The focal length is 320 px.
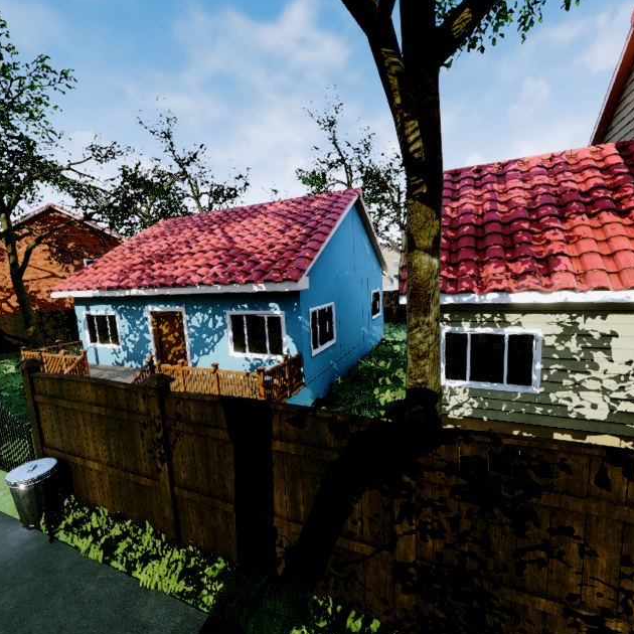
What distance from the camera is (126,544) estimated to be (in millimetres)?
4877

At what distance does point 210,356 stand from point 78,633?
6.97 metres

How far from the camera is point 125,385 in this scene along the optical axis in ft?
15.7

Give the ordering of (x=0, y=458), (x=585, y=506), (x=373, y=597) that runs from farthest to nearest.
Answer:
1. (x=0, y=458)
2. (x=373, y=597)
3. (x=585, y=506)

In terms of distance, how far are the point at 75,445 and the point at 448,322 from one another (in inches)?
305

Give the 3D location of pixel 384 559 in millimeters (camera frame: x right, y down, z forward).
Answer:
(725, 2578, 3427)

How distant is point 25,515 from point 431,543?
251 inches

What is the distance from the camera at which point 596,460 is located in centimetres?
256

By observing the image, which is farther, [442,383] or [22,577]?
[442,383]

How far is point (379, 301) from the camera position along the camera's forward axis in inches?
679

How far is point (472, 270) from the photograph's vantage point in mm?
6898

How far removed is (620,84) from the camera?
880cm

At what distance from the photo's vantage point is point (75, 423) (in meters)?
5.51

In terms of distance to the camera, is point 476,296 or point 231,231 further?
point 231,231

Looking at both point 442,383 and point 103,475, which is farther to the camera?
point 442,383

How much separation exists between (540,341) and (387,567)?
5525mm

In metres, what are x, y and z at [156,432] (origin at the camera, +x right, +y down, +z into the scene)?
(-2.28, 1.63, 4.56)

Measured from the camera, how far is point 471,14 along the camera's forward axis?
343 centimetres

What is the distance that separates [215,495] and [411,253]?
4196 mm

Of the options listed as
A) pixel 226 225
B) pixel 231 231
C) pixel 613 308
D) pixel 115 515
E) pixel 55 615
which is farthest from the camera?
pixel 226 225

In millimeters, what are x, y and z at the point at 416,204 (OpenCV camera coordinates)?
(1260, -1425, 4093)

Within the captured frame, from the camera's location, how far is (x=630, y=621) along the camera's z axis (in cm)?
263

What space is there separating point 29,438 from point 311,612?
604 cm
